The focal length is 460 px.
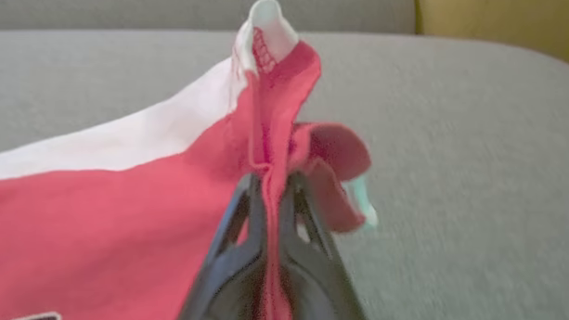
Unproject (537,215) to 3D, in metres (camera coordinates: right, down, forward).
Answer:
(0.131, 0.029, 0.240)

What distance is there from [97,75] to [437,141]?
222 mm

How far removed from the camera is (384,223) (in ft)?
0.752

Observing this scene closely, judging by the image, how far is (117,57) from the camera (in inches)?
12.37

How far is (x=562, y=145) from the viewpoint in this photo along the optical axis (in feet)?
0.927

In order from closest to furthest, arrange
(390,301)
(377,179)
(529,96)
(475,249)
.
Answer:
1. (390,301)
2. (475,249)
3. (377,179)
4. (529,96)

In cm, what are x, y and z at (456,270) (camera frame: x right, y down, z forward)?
(7.9, 5.1, 21.4)

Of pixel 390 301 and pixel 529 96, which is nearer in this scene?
pixel 390 301

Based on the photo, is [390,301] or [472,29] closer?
[390,301]

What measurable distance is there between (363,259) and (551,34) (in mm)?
313

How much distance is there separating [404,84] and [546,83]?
104 mm

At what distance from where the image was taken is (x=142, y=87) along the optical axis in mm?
294

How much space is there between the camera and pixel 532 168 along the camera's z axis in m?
0.265

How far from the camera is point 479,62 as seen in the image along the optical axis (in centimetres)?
33.5

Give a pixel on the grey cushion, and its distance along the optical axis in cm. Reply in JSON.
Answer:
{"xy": [509, 150], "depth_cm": 27.3}

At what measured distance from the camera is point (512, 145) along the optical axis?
277mm

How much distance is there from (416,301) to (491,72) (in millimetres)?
198

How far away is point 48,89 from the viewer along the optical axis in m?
0.293
